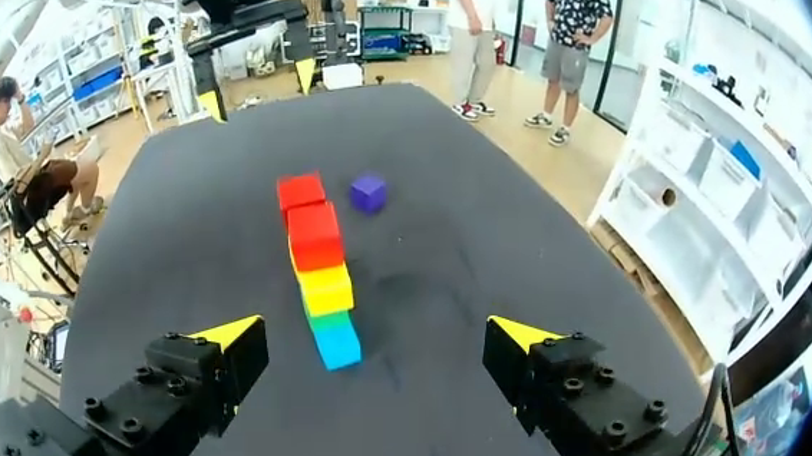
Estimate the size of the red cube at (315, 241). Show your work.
True span ≈ 4.0 cm
Edges: (309, 205), (320, 268)
Span in the image = √((320 - 309)² + (268 - 205)²) = 64 px
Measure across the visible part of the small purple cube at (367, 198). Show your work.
True span ≈ 4.4 cm
Edges: (367, 175), (367, 212)
Span in the image = 212 - 175 = 37 px
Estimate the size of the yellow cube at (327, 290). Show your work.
True span ≈ 3.1 cm
Edges: (302, 295), (352, 286)
Span in the image = √((352 - 302)² + (295 - 286)²) = 51 px
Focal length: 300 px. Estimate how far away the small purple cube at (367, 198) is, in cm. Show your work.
Depth = focal length × true span / span in the image = 300 × 4.4 / 37 = 35.7 cm
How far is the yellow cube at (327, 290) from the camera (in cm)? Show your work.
Depth = focal length × true span / span in the image = 300 × 3.1 / 51 = 18.2 cm
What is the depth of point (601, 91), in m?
2.501
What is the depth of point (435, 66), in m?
3.366
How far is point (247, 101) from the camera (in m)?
2.577
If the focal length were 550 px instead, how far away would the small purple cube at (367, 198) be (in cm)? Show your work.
Depth = focal length × true span / span in the image = 550 × 4.4 / 37 = 65.4 cm
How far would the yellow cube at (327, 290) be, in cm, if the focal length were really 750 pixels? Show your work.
Depth = focal length × true span / span in the image = 750 × 3.1 / 51 = 45.6 cm
